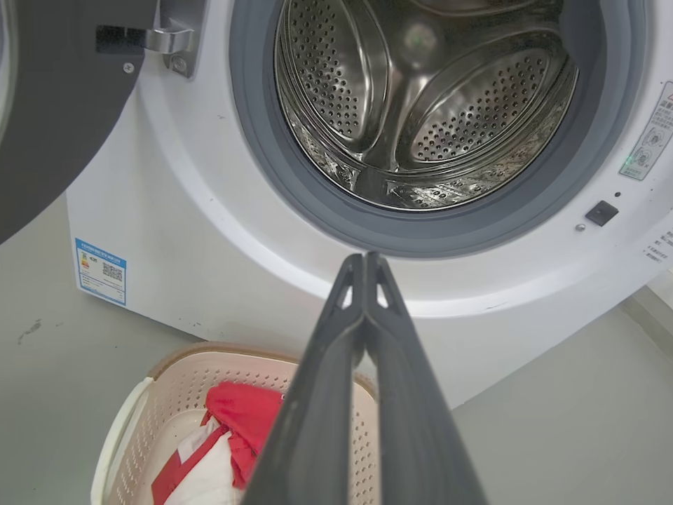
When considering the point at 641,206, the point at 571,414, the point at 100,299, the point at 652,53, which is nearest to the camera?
the point at 652,53

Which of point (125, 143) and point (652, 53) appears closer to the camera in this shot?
point (652, 53)

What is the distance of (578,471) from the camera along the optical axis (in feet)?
2.248

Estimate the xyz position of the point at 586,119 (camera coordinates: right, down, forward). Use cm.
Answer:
(21.4, -11.5, 27.0)

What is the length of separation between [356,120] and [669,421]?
1.266 meters

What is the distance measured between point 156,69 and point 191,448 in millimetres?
415

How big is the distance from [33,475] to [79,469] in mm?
45

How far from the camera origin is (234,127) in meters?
0.339

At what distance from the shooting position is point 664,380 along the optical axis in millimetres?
1070

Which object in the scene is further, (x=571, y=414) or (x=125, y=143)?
(x=571, y=414)

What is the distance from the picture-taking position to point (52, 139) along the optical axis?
10.11 inches

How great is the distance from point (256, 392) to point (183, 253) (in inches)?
7.97

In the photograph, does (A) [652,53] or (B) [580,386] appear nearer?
(A) [652,53]

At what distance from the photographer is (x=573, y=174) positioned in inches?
11.48

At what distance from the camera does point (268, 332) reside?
50.5cm

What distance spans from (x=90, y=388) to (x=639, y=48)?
0.694 m

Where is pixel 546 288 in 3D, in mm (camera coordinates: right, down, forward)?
(233, 41, 363)

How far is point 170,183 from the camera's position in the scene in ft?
1.219

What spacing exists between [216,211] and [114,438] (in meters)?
0.230

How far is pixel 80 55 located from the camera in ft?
0.756

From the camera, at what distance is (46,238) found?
58.8cm

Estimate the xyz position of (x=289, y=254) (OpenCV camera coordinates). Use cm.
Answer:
(-5.6, 0.2, 42.5)

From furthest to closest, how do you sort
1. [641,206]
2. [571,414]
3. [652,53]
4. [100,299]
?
1. [571,414]
2. [100,299]
3. [641,206]
4. [652,53]
